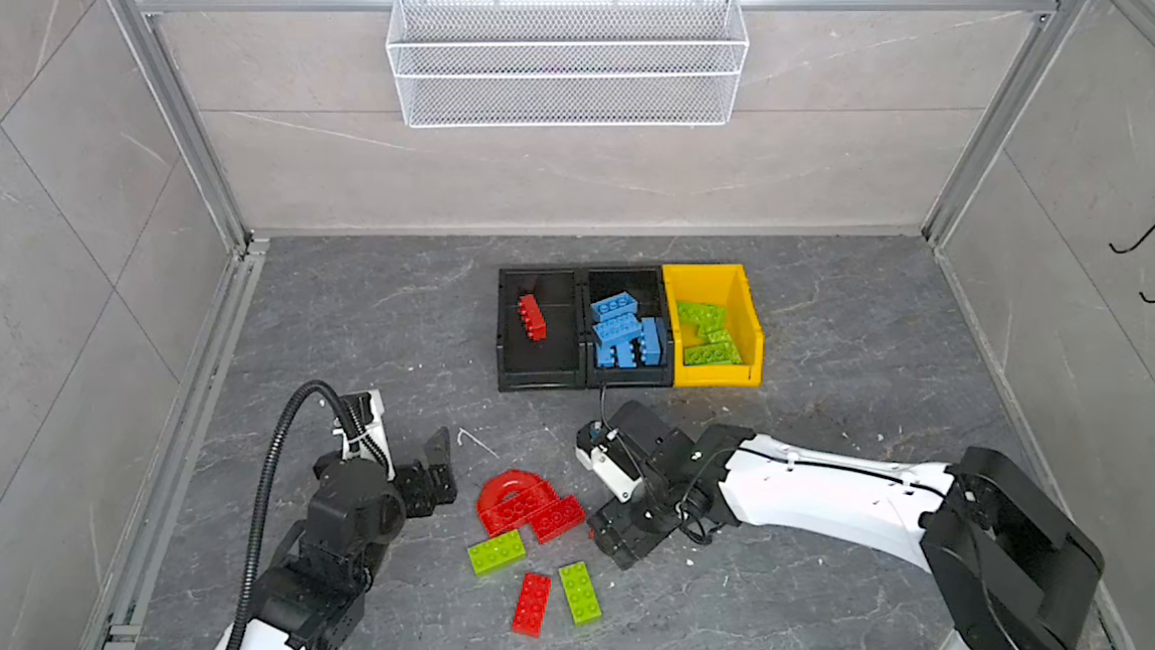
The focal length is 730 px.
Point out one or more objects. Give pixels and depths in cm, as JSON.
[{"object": "yellow plastic bin", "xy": [716, 323], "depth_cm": 110.6}, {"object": "green lego", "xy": [704, 319], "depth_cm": 109.4}, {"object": "green lego", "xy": [715, 348], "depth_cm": 105.5}, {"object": "red lego", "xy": [533, 602], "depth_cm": 83.7}, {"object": "green lego", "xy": [500, 551], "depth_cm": 87.4}, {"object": "white wire mesh basket", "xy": [443, 71], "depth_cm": 95.6}]
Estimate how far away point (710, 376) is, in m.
1.01
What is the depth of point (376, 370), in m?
1.06
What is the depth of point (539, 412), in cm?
101.8
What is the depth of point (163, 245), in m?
1.04
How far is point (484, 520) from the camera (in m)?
0.90
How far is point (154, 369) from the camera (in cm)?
103.2
